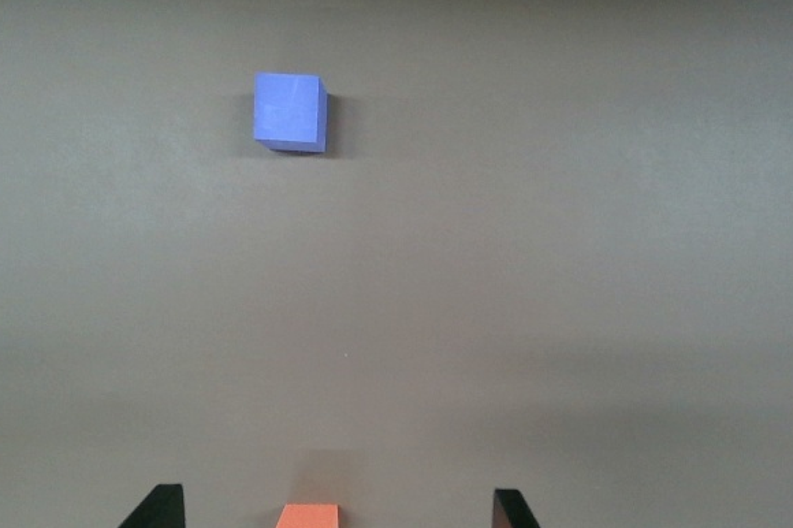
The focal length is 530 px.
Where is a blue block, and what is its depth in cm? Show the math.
Position in the image: (287, 99)
Edge pixels: (255, 111), (326, 114)
Span in the image = √((326 - 255)² + (114 - 111)²) = 71 px
Real span ≈ 6.6 cm
Depth = focal length × real span / span in the image = 530 × 6.6 / 71 = 49.3 cm
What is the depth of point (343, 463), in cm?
59.3
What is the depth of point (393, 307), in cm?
56.7
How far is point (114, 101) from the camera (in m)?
0.546
